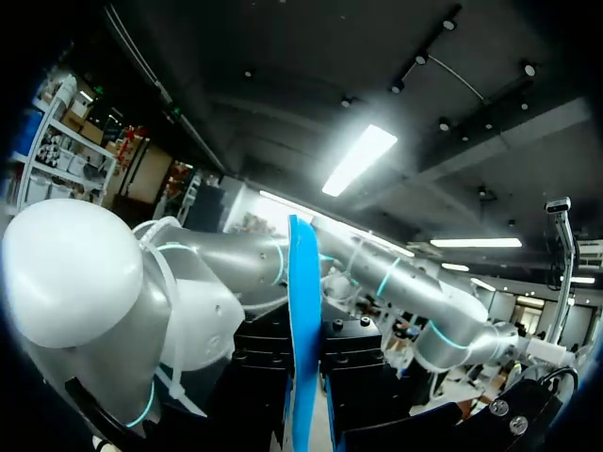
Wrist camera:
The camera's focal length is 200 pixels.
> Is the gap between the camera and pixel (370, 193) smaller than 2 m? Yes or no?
no
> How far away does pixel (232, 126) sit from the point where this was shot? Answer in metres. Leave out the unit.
3.562
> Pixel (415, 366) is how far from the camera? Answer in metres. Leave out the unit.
1.461
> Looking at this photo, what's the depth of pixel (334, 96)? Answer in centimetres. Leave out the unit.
206.5
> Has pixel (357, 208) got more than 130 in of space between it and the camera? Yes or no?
yes
